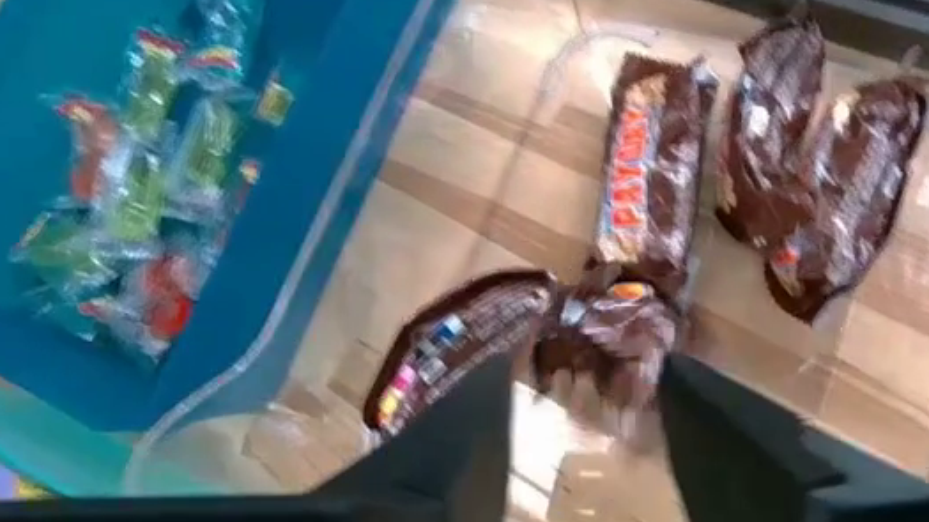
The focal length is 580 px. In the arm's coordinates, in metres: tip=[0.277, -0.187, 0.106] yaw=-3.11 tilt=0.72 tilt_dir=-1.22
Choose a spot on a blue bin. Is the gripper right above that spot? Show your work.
Blue bin: pixel (358, 11)
Spot straight below the gripper: (638, 411)
Gap right in the picture ≈ -0.097 m
Gap up in the picture ≈ 0.149 m
Picture right, in the arm's axes = (cos(yaw), sin(yaw)) = (cos(-3.11), sin(-3.11)) = (-1.000, -0.032)
Picture up, in the arm's axes = (-sin(yaw), cos(yaw)) = (0.032, -1.000)
Move = gap right × picture right + gap up × picture up = -0.097 × (-1.000, -0.032) + 0.149 × (0.032, -1.000) = (0.102, -0.146) m
New position = tip + move = (0.277, -0.187) + (0.102, -0.146) = (0.379, -0.333) m
Length of the move = √(0.102² + (-0.146)²) = 0.178 m
Lined up (within 0.02 m)? 0.178 ≥ 0.02, so no
